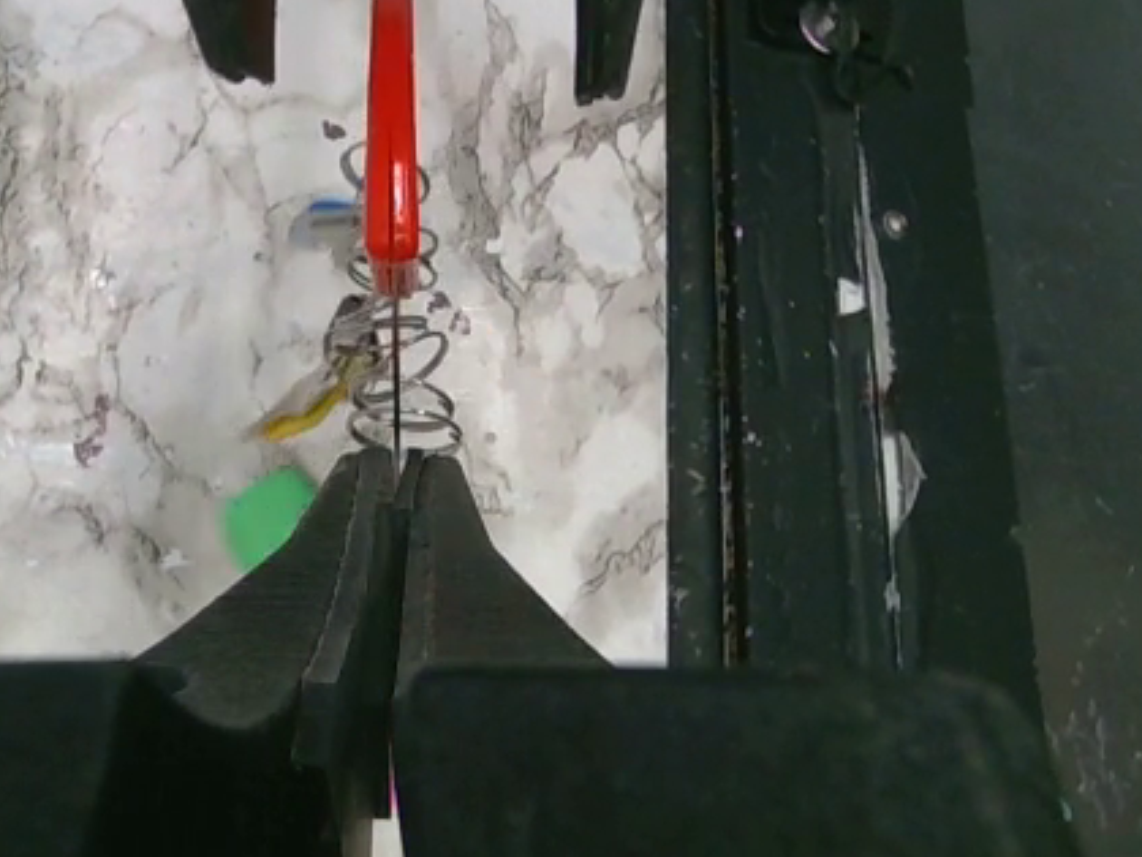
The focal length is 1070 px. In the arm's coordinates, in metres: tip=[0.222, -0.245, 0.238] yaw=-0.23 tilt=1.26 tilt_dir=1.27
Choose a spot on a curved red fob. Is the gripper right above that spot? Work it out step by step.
Curved red fob: pixel (392, 123)
Spot straight below the gripper: (285, 647)
Gap right in the image ≈ -0.008 m (measured parallel to the ground, though from here the point appears right of the landing spot)
Gap up in the image ≈ 0.035 m
Image right, in the arm's axes = (cos(yaw), sin(yaw)) = (cos(-0.23), sin(-0.23)) = (0.974, -0.228)
Image up, in the arm's axes = (-sin(yaw), cos(yaw)) = (0.228, 0.974)
Move = gap right · image right + gap up · image up = -0.008 · (0.974, -0.228) + 0.035 · (0.228, 0.974) = (0.000, 0.036) m
Target = tip + move = (0.222, -0.245) + (0.000, 0.036) = (0.222, -0.209) m
Distance to move = √(0.000² + 0.036²) = 0.036 m
Lined up (within 0.02 m)? 0.036 ≥ 0.02, so no
